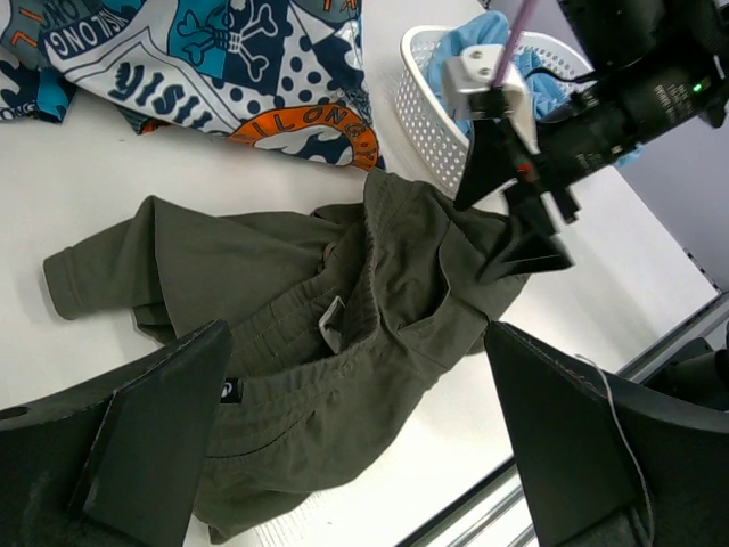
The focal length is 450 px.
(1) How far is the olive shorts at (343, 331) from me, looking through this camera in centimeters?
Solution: 35.1
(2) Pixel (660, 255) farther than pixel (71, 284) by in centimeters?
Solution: 34.2
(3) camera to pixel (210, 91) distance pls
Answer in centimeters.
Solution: 39.8
